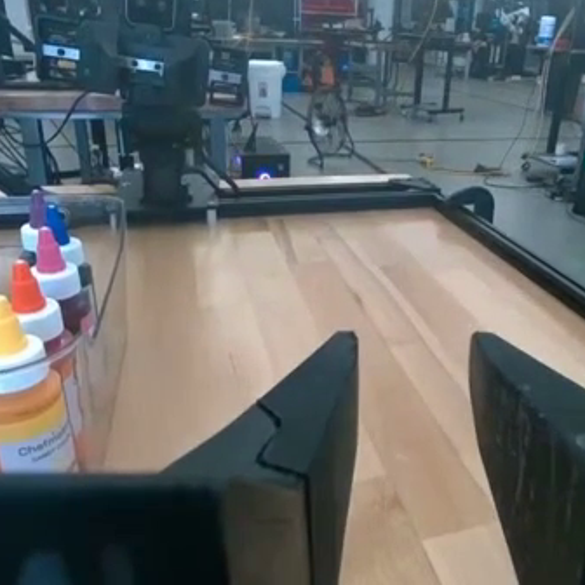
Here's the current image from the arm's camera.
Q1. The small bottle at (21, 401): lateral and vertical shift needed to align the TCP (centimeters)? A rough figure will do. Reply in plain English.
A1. 16 cm left and 8 cm down in the end effector's frame.

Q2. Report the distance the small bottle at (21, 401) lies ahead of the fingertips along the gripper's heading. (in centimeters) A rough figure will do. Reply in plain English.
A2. 11 cm along the approach axis.

